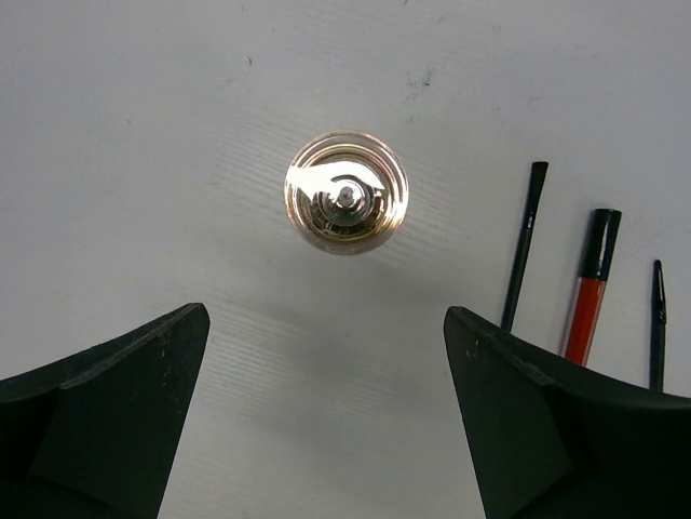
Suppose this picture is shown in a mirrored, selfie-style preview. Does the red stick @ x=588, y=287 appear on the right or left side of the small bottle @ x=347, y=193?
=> Left
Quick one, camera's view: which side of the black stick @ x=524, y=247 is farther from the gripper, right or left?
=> Right
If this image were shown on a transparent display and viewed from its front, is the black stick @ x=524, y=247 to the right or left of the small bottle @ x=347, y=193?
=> Right
